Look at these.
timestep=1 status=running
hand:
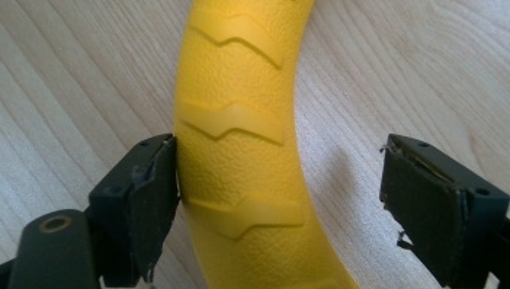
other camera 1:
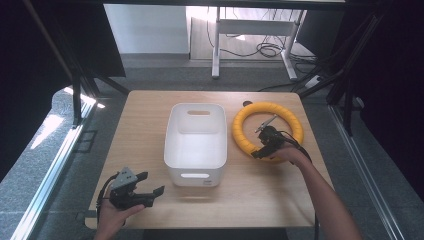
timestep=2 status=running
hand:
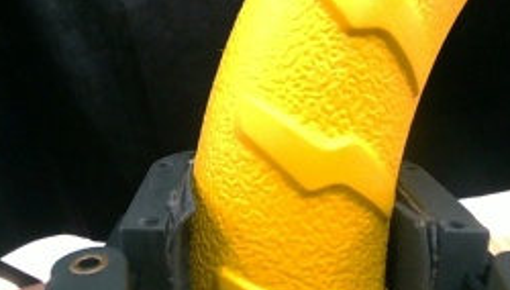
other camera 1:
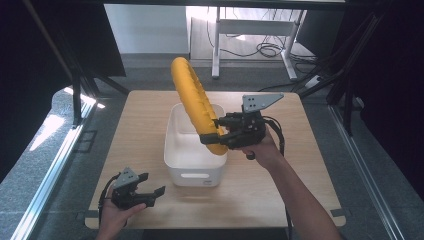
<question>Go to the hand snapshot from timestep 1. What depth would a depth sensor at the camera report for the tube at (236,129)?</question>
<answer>Around 8.4 cm.</answer>
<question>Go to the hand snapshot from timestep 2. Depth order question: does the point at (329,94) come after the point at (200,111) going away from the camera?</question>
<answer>no</answer>
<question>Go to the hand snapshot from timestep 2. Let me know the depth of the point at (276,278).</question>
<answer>Roughly 8.0 cm from the viewpoint.</answer>
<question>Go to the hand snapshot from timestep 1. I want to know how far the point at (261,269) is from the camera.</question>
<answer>Depth: 7.7 cm.</answer>
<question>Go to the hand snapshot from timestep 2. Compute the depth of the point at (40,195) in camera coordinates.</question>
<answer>Approximately 133.2 cm.</answer>
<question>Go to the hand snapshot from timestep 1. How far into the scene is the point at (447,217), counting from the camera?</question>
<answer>About 6.8 cm from the camera.</answer>
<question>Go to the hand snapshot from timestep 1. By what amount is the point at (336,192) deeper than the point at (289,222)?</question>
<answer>Roughly 4.0 cm.</answer>
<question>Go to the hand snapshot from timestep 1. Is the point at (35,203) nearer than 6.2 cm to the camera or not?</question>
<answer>no</answer>
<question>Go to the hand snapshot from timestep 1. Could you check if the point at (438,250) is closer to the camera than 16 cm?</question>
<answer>yes</answer>
